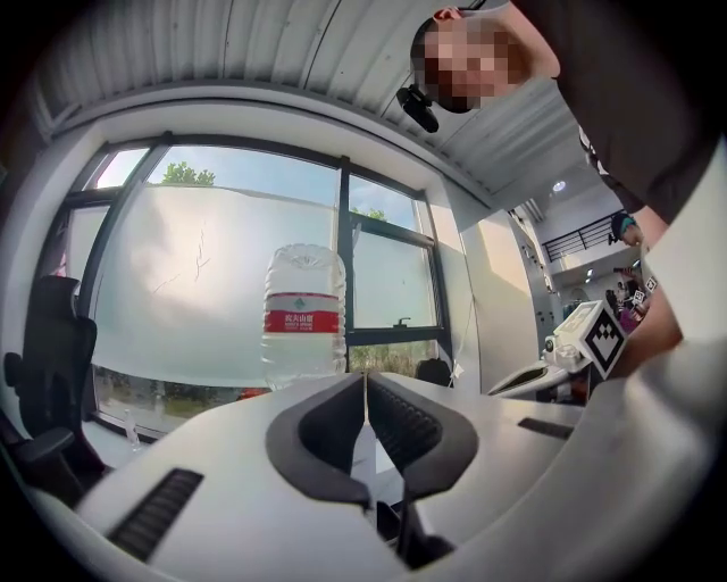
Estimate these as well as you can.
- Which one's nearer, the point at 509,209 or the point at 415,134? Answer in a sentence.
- That's the point at 415,134.
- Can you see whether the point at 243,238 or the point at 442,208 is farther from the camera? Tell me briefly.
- Probably the point at 442,208.
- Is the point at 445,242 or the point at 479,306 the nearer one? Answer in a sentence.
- The point at 479,306 is closer.
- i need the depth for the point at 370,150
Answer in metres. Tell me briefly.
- Depth: 1.25 m.
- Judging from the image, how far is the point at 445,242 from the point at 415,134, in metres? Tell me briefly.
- Somewhere around 1.14 m.
